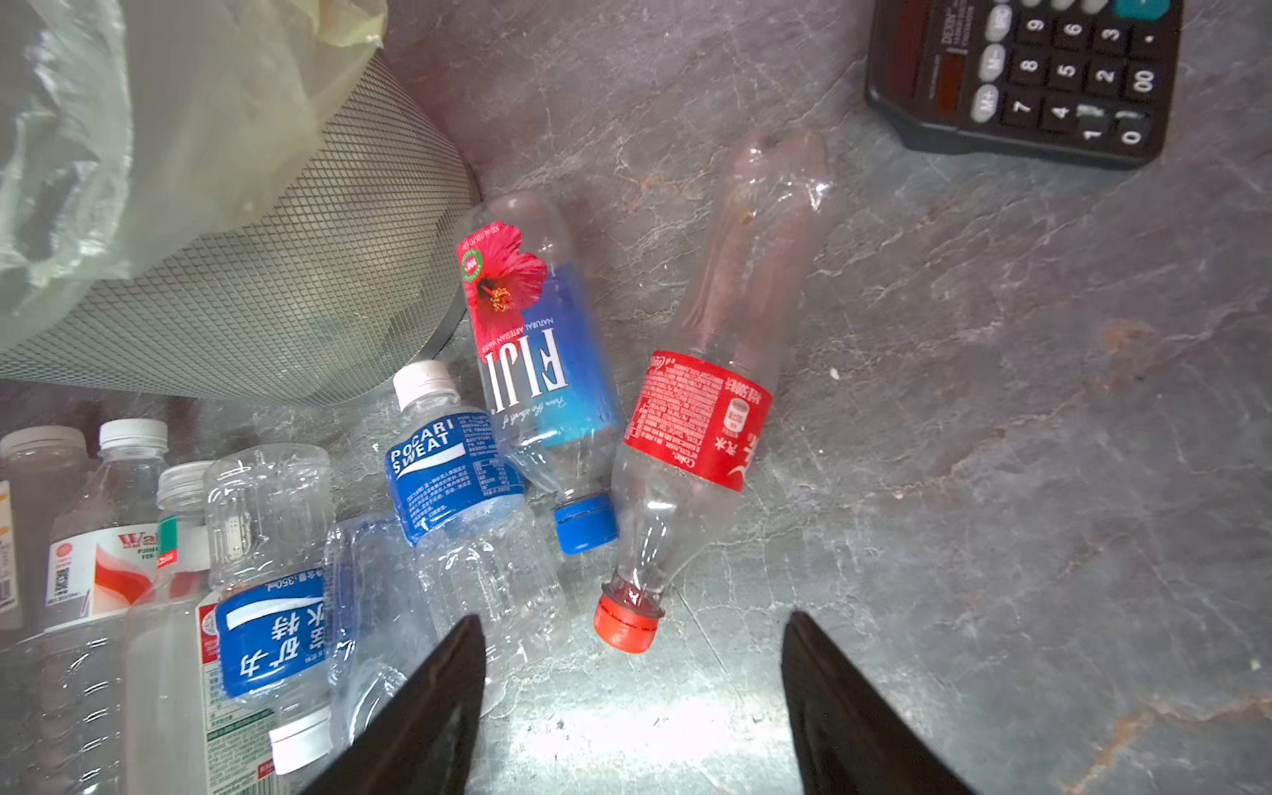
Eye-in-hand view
Q: Listing the calculator and the red-labelled bottle seen at column 686, row 451 by position from left to right, someone accidentally reversed the order. Which ended up first, the calculator or the red-labelled bottle seen at column 686, row 451?
A: the calculator
Q: To place a cup beside the calculator on the side away from the blue-labelled bottle seen at column 540, row 357, should it go right or left of the calculator in the image?
A: right
Q: With y growing downward, would a filter keeping objects whose y is greater than the y of the blue-labelled bottle seen at column 540, row 357 keep the calculator?
A: no
Q: With y measured upward from the image's bottom edge, is the y of the calculator greater than the y of the red-labelled bottle seen at column 686, row 451?
A: yes
